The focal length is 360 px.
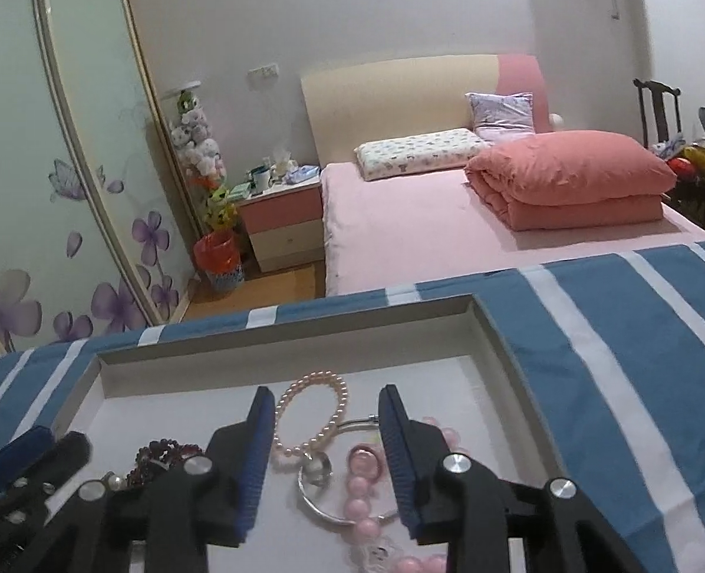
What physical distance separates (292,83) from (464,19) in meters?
1.108

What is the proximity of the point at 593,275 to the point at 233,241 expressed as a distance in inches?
71.05

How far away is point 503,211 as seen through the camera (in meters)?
1.097

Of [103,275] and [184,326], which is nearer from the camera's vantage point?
[184,326]

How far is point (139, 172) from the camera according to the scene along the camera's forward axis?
61.19 inches

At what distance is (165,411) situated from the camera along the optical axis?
237 mm

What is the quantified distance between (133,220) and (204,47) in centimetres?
111.2

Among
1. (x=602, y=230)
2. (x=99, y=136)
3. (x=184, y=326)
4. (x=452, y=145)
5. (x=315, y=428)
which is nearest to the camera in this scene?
(x=315, y=428)

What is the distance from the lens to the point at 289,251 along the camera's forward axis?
1952 millimetres

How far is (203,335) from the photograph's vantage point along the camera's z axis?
0.258 m

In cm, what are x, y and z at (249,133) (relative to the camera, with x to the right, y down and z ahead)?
(-58.9, -90.5, 193.1)

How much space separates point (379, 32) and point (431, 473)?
2.200 meters

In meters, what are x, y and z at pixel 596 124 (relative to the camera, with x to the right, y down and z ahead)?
(1.735, -1.158, 1.936)

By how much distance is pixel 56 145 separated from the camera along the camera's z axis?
972 mm

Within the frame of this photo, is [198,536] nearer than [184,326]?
Yes

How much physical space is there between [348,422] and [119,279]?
1520 mm

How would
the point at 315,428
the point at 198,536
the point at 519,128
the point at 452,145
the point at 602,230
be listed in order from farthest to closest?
the point at 519,128
the point at 452,145
the point at 602,230
the point at 315,428
the point at 198,536

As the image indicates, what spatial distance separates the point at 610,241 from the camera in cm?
89.5

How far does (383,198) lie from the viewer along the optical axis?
55.88 inches

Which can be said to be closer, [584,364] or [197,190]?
[584,364]

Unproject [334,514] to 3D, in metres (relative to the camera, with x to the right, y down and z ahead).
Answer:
(-0.007, 0.114, 0.157)

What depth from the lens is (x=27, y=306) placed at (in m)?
0.791

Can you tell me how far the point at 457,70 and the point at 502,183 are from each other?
1.131 metres
